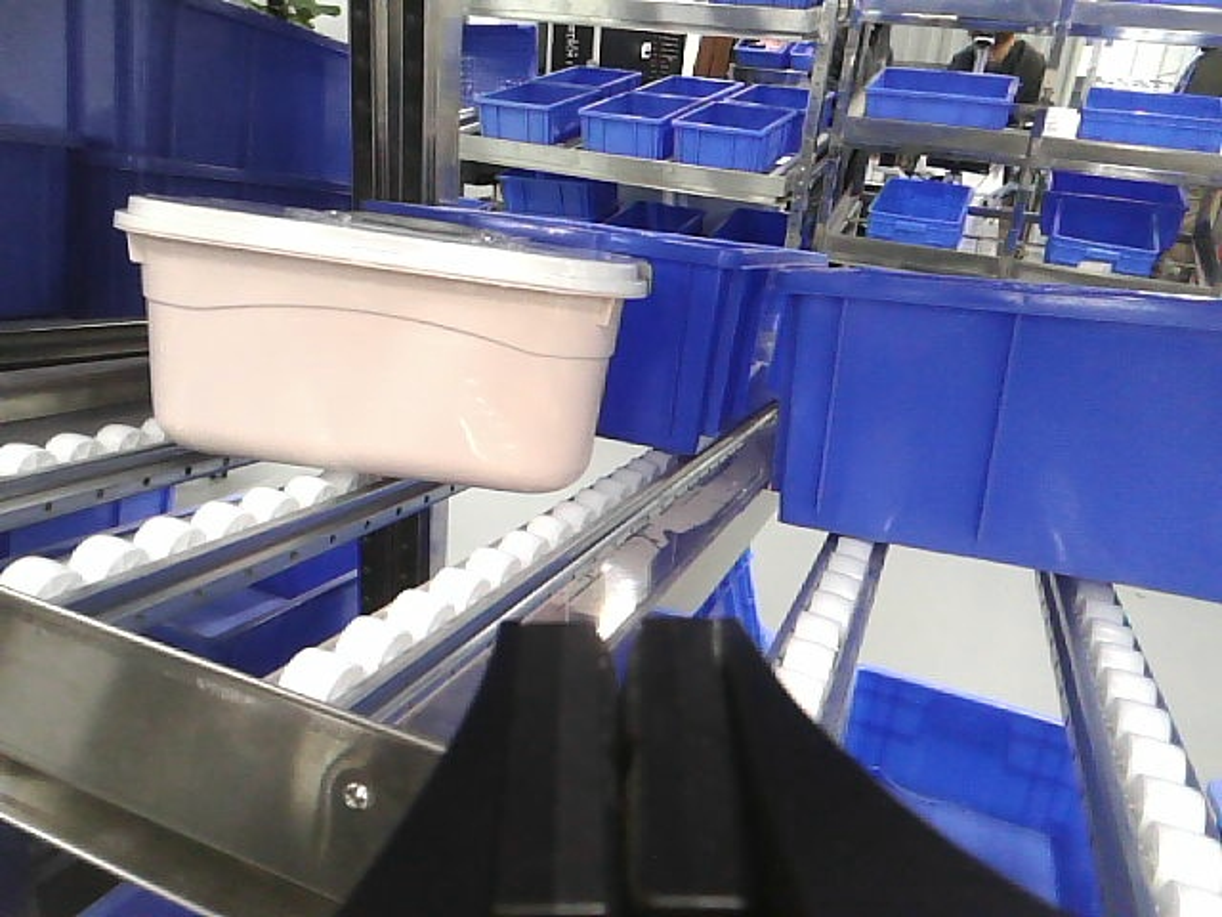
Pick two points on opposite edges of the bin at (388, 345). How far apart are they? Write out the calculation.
Physical size: about 27.1 cm
Edges: (148, 314), (606, 374)
Apparent size = sqrt((606 - 148)^2 + (374 - 314)^2) = 462 px
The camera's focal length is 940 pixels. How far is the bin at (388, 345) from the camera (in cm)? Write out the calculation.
Distance from the camera = focal length * physical size / apparent size = 940 * 27.1 / 462 = 55.1 cm
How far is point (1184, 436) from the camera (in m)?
0.542
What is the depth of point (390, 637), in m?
0.412
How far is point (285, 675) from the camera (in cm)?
37.2
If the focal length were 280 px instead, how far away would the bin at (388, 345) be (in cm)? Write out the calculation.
Distance from the camera = focal length * physical size / apparent size = 280 * 27.1 / 462 = 16.4 cm
